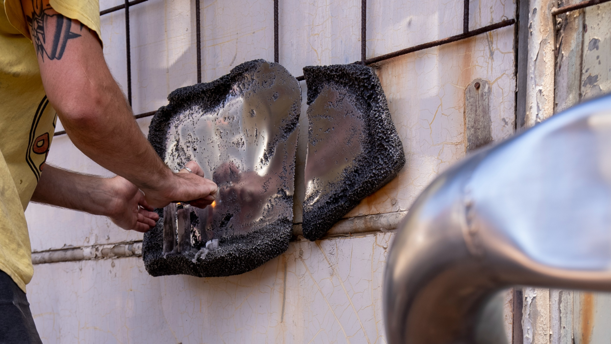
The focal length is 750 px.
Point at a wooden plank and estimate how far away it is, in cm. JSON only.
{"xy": [477, 114], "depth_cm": 175.3}
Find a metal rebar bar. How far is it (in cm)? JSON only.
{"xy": [387, 55], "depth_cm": 189.6}
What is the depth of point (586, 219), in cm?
83.1
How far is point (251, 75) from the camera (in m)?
2.026
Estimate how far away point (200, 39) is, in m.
2.268
